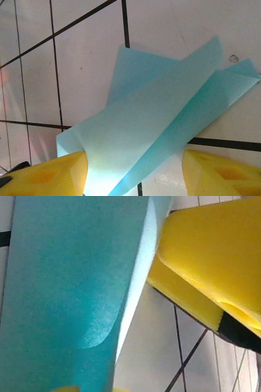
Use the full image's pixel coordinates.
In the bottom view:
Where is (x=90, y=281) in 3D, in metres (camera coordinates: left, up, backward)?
(0.014, 0.005, -0.119)

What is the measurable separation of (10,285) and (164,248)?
1.79 inches

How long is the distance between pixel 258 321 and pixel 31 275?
6.3 cm

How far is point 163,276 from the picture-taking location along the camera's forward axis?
16.1 cm

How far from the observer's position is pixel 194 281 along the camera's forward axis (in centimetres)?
9.8

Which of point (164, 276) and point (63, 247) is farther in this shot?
point (164, 276)

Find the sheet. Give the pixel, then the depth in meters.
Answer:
(78, 244), 0.117 meters

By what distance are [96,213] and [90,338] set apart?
0.153ft

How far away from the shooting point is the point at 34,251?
0.327 feet

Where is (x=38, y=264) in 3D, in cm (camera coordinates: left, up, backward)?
(2.8, 0.9, -10.1)

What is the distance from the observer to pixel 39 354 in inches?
3.85

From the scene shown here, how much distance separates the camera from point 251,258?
0.282 ft

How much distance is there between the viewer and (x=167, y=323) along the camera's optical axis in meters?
0.208

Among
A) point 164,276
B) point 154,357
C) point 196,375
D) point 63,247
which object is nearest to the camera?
point 63,247

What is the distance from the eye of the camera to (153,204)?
14.4cm

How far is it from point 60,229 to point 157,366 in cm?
10.7

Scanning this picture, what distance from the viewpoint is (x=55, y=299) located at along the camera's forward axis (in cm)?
10.6

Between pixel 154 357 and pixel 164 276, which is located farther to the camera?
pixel 154 357
